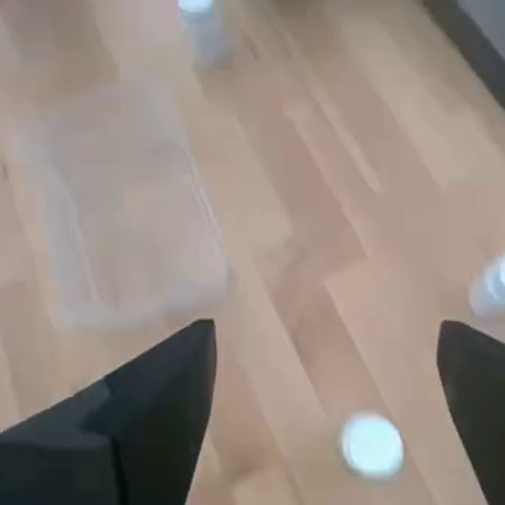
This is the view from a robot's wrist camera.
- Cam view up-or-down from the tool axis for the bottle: down
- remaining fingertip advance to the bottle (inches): 7.9
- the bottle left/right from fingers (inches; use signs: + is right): 2.3
